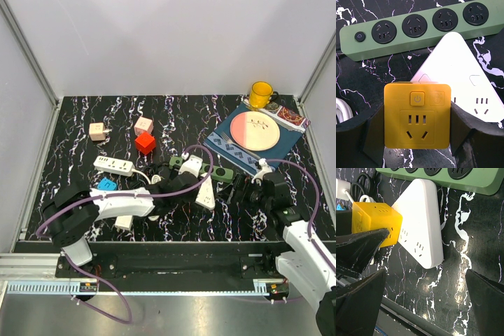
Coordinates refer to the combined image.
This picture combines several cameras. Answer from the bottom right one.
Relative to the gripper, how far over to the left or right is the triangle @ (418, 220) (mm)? Maybe 10 millimeters left.
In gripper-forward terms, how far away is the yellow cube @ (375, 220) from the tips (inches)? Approximately 3 inches.
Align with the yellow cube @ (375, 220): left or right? Easy: left.
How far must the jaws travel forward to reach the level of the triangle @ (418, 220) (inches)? It's 3 inches.
